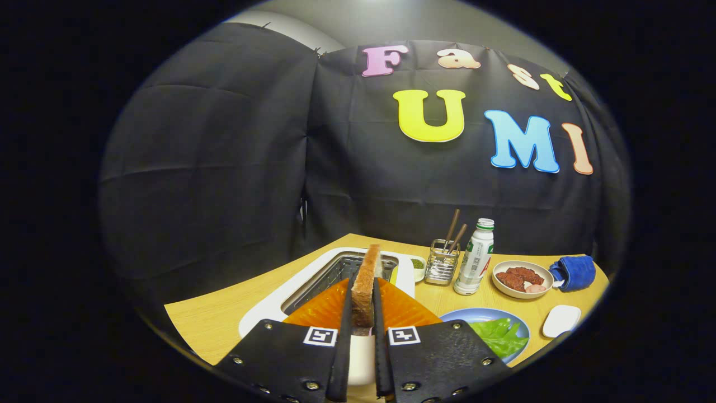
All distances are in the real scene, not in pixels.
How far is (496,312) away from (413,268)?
250 mm

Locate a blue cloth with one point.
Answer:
(575,271)

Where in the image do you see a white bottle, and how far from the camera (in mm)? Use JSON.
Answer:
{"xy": [474, 260], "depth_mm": 332}

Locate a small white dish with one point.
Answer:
[560,319]

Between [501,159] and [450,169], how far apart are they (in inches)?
9.59

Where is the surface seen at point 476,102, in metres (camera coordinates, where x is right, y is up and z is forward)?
(0.513, 0.556, 0.573)

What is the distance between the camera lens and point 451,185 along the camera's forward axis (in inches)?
26.68

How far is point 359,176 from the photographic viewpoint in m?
0.84

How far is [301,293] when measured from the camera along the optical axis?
16.1 cm

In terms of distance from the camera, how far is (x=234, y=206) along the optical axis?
64.2cm

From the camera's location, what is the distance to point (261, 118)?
662mm

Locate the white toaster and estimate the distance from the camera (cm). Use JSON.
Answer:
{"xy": [268, 310], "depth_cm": 11.9}

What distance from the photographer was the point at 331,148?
886mm

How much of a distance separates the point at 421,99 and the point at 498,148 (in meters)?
0.43

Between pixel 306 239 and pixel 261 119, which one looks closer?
pixel 261 119

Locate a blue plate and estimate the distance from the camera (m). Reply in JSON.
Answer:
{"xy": [476, 316], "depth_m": 0.247}

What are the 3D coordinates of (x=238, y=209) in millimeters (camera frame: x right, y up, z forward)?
(-543, -4, 663)

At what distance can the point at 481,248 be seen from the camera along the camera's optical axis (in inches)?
12.69

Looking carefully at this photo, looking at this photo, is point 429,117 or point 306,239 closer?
point 429,117

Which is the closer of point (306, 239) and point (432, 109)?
point (432, 109)

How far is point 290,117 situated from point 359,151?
1.454 feet

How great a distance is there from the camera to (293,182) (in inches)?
36.14
